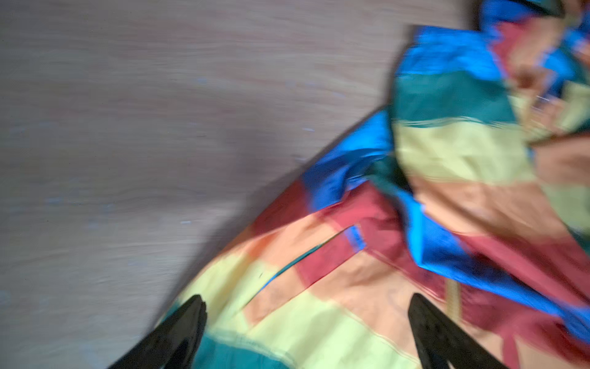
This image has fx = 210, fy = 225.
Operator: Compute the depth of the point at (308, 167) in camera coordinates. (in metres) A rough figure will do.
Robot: Looks like 0.21 metres.
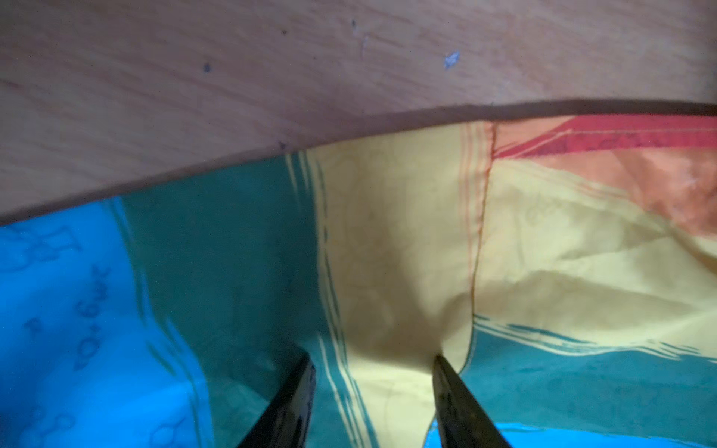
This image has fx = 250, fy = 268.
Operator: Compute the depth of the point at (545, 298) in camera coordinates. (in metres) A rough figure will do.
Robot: Looks like 0.09 metres.
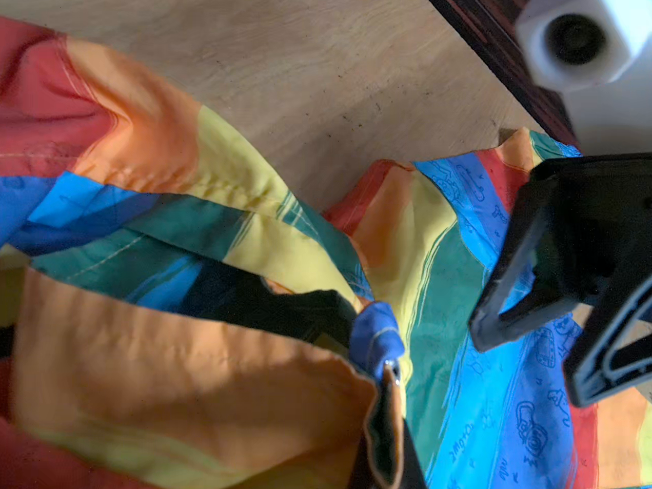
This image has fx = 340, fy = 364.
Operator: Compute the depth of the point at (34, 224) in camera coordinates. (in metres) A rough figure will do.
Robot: Looks like 0.16 metres.
